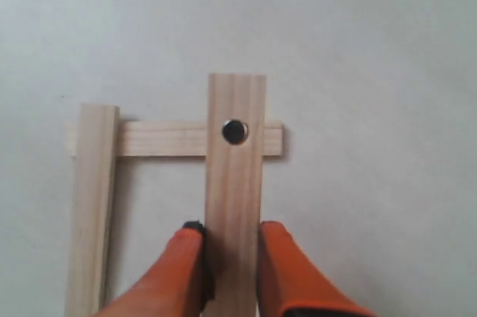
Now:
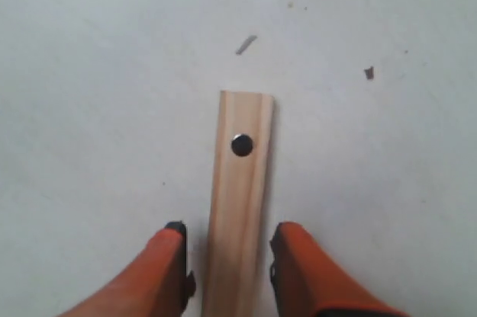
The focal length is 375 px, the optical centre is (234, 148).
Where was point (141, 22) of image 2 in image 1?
out of view
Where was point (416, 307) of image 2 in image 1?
[62, 49]
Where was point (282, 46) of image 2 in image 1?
out of view
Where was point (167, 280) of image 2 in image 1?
on the gripper
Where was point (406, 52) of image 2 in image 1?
out of view
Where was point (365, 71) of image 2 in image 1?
out of view
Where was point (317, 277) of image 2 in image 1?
on the gripper
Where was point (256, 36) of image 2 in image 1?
out of view
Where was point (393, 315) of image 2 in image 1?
on the gripper
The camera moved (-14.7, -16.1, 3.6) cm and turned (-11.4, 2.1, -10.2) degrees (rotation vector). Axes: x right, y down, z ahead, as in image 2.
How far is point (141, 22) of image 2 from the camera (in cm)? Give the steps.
In image 1: out of view, so can't triangulate
Estimated depth: about 11.9 cm
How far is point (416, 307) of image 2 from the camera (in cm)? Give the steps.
In image 1: (62, 49)
Lens distortion: small
Corrected for the turn = (62, 49) rotated by (11.4, -2.1, 10.2) degrees = (59, -73)
Parallax in y = -73 - 307 = -380 px
Pixels from centre = -73 - 148 = -221 px
Depth = (focal length * move down - pixels from centre * move ahead) / parallax = (375 * (-16.1) - (-221) * 3.6) / (-380) = (-6037.5 - (-795.6)) / (-380) = -5241.9 / (-380) = 13.8 cm
